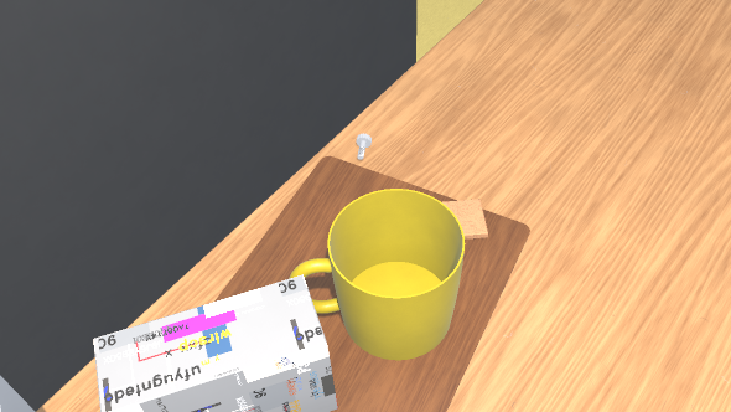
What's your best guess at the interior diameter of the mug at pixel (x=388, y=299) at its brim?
3.6 inches
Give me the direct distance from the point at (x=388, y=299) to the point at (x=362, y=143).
9.4 inches
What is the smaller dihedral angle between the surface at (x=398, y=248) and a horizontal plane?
86 deg
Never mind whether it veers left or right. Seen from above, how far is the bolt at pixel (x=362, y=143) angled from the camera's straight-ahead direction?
12 deg
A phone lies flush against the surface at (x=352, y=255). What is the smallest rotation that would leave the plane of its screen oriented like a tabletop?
87 deg
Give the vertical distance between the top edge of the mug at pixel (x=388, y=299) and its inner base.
3.3 inches
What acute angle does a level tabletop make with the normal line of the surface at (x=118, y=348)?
90 deg
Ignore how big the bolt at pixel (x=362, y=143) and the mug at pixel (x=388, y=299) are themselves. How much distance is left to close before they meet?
4.7 inches
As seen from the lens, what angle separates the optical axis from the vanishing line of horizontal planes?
50 deg
